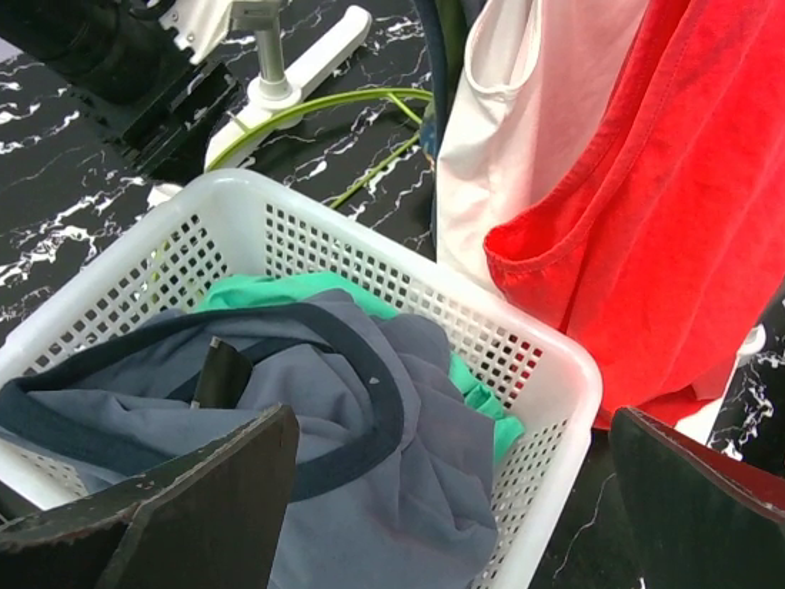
Which side, right or left, should the arm veer to avoid clipping the white basket at column 236, row 221?
Right.

Suppose a sheet of paper hides the photo's left half. Would most of the green garment at column 239, row 291 be hidden?
Yes.

